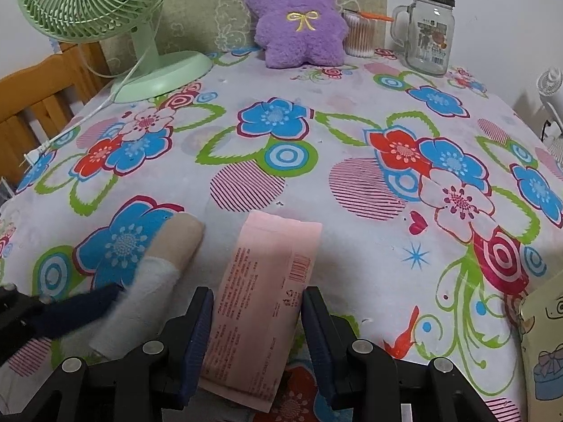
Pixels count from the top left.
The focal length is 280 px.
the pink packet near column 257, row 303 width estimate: 3.8 cm.
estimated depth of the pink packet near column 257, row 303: 11.8 cm.
